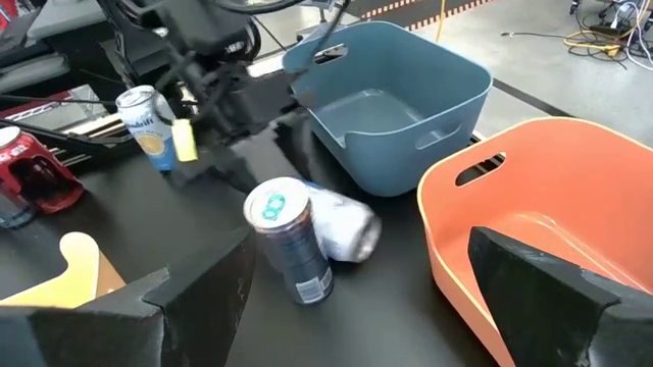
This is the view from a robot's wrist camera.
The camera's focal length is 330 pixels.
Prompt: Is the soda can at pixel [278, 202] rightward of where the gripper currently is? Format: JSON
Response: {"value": false}

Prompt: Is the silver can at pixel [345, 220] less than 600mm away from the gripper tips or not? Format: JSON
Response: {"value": true}

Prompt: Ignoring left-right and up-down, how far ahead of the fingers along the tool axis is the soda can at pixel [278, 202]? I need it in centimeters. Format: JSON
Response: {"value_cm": 14.9}

